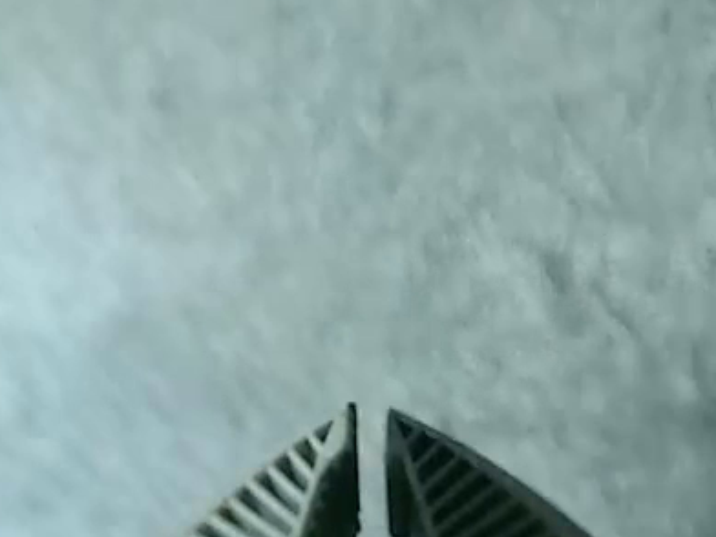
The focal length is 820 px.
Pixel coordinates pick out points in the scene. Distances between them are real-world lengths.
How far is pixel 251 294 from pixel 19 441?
0.298 feet

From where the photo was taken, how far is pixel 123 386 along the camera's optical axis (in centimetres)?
25.5

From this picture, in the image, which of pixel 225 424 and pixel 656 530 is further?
pixel 225 424

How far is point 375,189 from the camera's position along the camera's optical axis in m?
0.236

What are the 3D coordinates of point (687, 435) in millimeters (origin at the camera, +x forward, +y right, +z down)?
(167, 69, 35)

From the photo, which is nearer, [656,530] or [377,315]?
[656,530]

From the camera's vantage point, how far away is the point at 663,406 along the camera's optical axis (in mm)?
172

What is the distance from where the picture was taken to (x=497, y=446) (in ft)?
0.614

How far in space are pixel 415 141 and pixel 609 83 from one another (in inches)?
2.19

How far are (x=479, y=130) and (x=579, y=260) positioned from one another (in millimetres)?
51

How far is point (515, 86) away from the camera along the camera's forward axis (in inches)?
8.86

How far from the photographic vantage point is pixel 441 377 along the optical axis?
201mm

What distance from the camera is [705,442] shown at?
16.5 cm

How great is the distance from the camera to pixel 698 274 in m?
0.180

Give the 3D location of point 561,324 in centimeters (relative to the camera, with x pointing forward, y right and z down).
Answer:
(19.0, 4.8, 1.3)

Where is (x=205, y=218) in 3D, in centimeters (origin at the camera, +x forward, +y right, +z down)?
(26.5, -4.7, -1.6)

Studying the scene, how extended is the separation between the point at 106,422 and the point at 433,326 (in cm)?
10.8

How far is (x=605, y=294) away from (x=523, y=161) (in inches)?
1.80

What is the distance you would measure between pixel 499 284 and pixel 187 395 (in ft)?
0.321

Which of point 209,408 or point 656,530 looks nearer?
point 656,530

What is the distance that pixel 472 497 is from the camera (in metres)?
0.103
